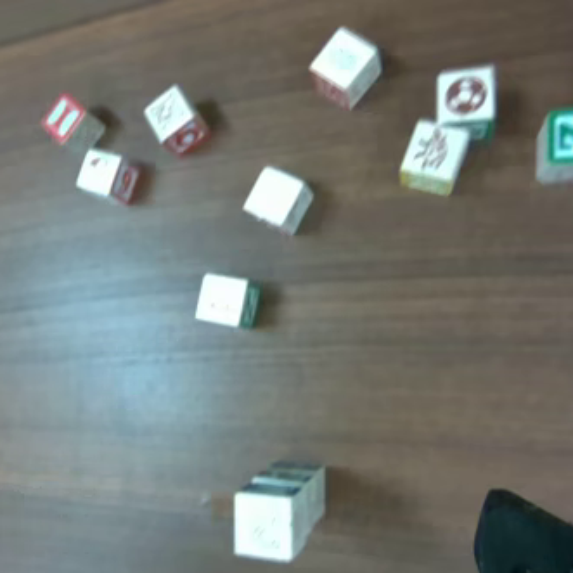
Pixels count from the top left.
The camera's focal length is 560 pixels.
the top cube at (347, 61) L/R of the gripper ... Right
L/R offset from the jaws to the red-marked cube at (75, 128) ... Left: 4 inches
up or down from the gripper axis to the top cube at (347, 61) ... Up
